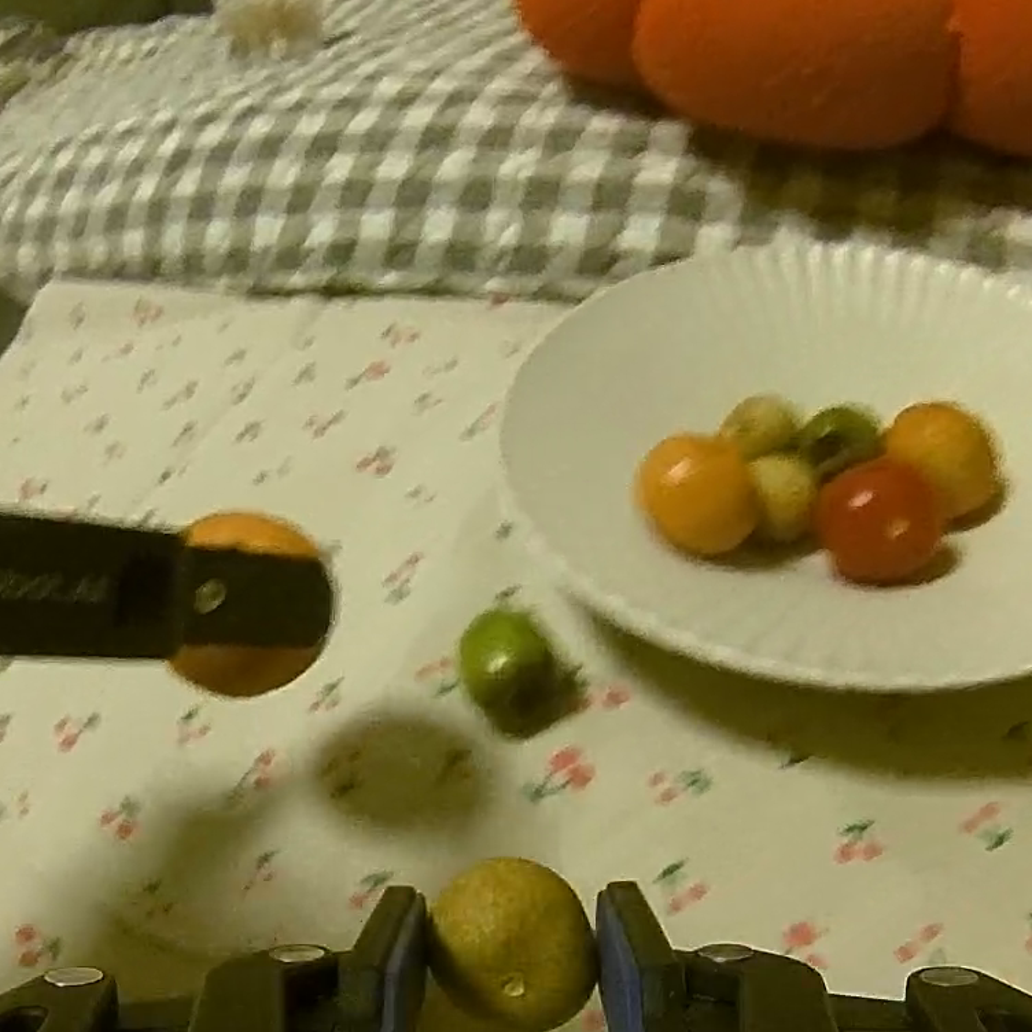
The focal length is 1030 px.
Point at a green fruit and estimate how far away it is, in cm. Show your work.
Location: (512, 957)
Edge pixels: (512, 858), (512, 1028)
Size in pixels = 1028 - 858 = 170 px
Actual size ≈ 2.2 cm
Depth = focal length * actual size / size in pixels = 1030 * 2.2 / 170 = 13.3 cm
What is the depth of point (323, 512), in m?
0.344
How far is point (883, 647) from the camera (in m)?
0.236
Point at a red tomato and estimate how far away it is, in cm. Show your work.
Location: (877, 516)
Edge pixels: (854, 468), (908, 576)
Size in pixels = sqrt((908 - 854)^2 + (576 - 468)^2) = 121 px
Actual size ≈ 3.3 cm
Depth = focal length * actual size / size in pixels = 1030 * 3.3 / 121 = 28.1 cm
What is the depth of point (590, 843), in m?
0.244
